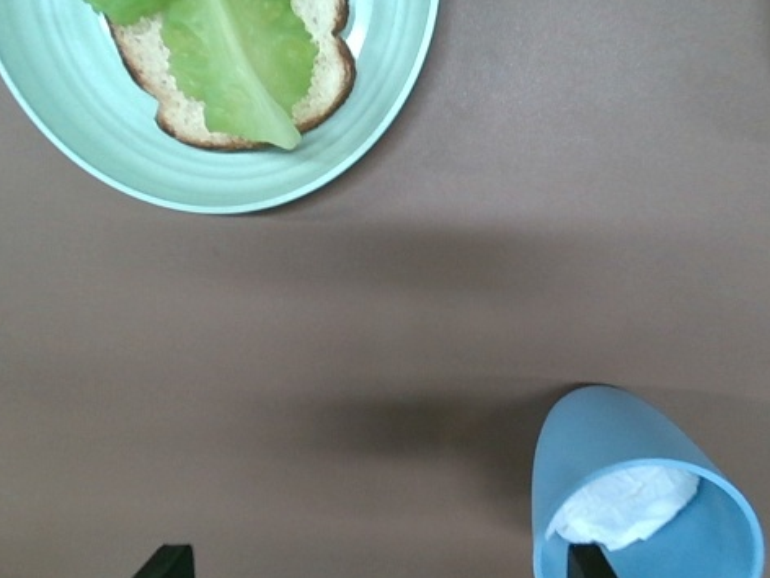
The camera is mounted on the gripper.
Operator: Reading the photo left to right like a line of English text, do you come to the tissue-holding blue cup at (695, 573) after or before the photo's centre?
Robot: after
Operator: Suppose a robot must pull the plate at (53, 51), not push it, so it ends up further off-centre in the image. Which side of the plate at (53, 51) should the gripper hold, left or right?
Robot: left
